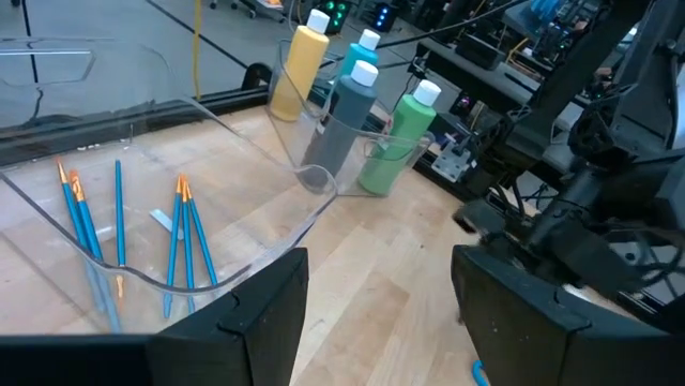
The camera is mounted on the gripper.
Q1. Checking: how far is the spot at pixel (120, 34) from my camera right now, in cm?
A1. 232.4 cm

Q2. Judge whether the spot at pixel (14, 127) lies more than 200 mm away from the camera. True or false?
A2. true

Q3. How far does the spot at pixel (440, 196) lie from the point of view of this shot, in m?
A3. 0.583 m

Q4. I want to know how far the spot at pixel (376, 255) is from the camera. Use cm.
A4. 40.3 cm

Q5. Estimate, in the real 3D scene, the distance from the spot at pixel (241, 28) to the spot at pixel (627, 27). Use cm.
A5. 361.7 cm

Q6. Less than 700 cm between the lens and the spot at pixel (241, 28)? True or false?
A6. true

